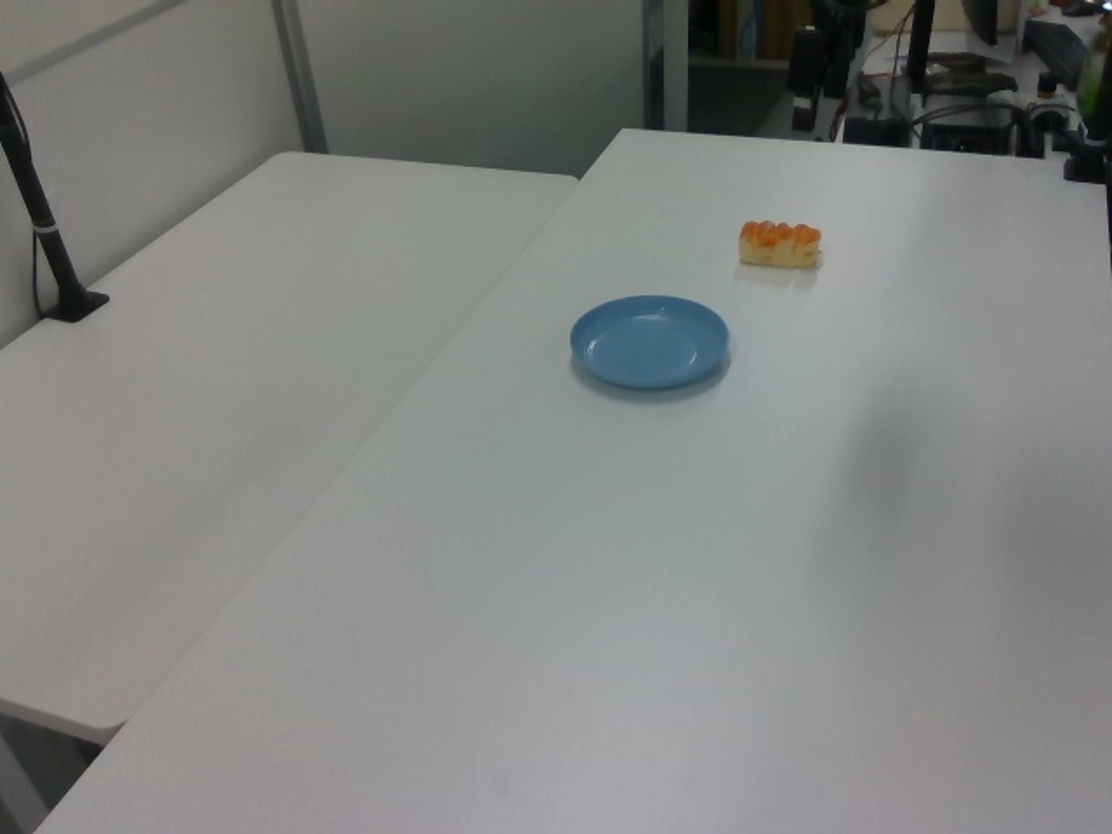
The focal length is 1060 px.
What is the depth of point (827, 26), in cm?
98.2
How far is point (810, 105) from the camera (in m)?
1.018
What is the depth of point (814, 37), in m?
0.965
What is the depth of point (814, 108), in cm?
102.2
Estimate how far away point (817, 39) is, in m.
0.964
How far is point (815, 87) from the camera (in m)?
1.004
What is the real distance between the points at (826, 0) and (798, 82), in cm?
7.4
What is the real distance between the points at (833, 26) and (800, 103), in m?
0.073
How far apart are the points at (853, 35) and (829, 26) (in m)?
0.066
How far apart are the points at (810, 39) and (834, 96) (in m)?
0.146
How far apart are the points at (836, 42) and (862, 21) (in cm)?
9.0
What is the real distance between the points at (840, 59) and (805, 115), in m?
0.103
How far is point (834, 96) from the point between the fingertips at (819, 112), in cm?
4.3
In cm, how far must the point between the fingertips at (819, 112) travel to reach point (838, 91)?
4.4
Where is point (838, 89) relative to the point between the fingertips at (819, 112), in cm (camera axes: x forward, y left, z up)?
2.2, -2.5, 3.0
